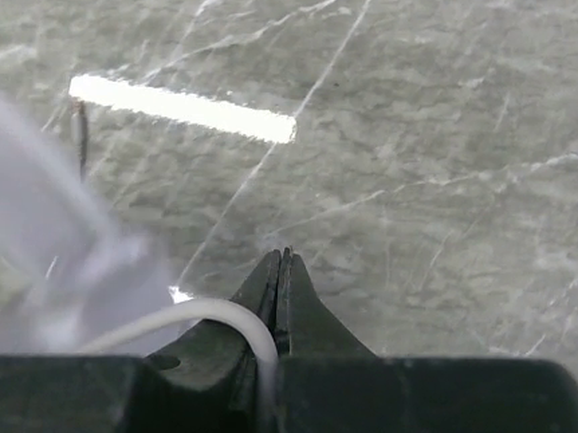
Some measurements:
The distance between the lens and the point at <539, 307> is 367 mm.
The distance between the lens and the point at <3, 67> is 421 mm.
The distance between the lens and the point at <569, 34> is 358 mm.
The distance between the lens and the point at <137, 56> is 404 mm.
The distance between the lens and the point at <518, 180> is 366 mm.
